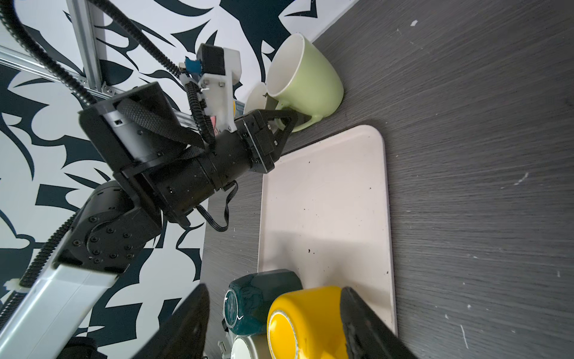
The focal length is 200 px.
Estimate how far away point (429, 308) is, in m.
0.201
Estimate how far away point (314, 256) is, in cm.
32.5
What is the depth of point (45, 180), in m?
0.573
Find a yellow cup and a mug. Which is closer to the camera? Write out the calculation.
Yellow cup: pixel (305, 334), depth ≈ 20.1 cm
Mug: pixel (303, 81), depth ≈ 26.9 cm
Compare the depths: 20.1 < 26.9
Closer to the camera: yellow cup
